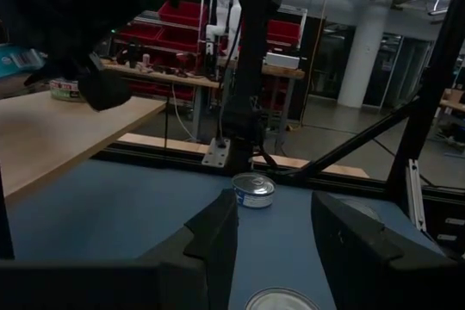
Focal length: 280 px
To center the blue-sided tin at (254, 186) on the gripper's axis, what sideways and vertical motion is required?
left 0.9 centimeters and down 17.7 centimeters
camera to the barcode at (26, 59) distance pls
31.2 centimeters
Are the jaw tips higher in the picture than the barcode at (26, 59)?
no
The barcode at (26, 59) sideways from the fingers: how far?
left 26.8 centimeters
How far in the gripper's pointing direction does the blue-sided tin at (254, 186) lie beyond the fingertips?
38.4 centimeters
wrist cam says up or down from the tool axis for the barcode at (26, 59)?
up
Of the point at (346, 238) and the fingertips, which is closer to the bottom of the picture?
the point at (346, 238)
